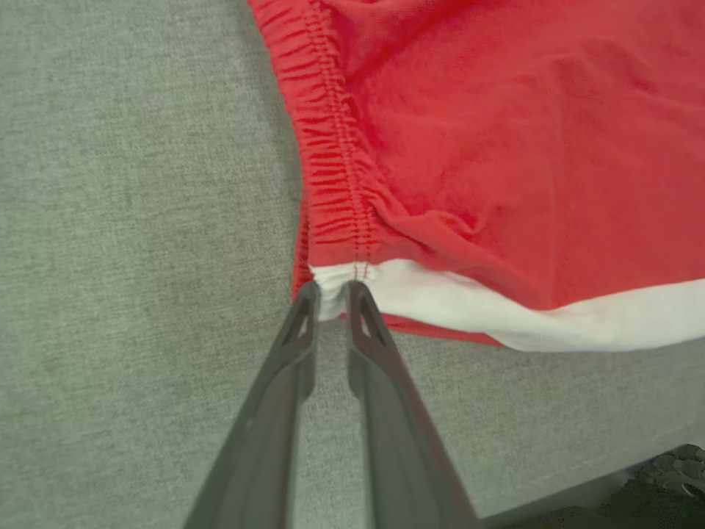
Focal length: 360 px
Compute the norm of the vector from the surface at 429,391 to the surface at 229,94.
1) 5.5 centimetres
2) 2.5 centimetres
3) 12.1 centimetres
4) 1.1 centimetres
3) 12.1 centimetres
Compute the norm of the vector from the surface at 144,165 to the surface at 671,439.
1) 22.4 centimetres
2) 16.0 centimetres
1) 22.4 centimetres
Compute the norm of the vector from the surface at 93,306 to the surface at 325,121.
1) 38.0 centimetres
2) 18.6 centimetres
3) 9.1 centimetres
3) 9.1 centimetres
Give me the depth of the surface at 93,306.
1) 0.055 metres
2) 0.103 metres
2) 0.103 metres
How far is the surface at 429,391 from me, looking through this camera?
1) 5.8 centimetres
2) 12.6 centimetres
2) 12.6 centimetres
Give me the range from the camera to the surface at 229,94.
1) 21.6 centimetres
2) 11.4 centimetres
2) 11.4 centimetres
